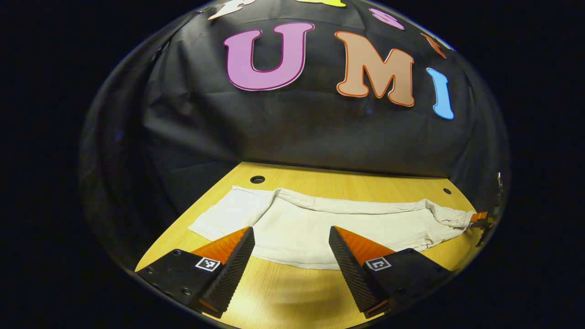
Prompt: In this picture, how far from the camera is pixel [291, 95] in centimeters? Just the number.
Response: 40

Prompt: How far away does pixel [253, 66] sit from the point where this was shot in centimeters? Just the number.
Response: 35

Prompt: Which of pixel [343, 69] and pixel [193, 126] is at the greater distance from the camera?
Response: pixel [193, 126]

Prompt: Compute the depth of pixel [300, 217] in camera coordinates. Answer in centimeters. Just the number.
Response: 30

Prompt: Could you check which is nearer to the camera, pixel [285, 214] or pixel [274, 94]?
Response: pixel [285, 214]

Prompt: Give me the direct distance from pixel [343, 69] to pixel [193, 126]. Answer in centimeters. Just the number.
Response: 59

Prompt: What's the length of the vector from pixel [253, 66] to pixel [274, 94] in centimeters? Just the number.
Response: 14

